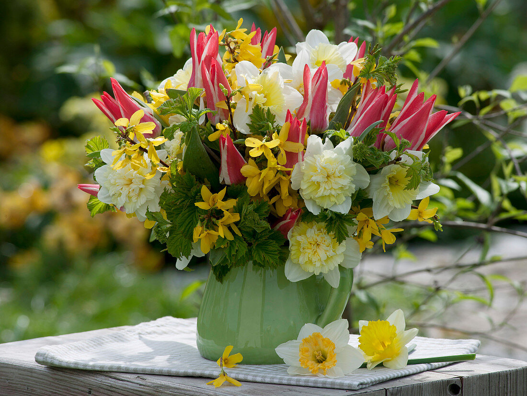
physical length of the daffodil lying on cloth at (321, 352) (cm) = 7.5
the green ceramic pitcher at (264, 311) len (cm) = 15.8
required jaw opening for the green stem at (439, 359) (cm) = 0.5
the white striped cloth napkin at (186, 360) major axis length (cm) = 45.4
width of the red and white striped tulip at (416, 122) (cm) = 4.0
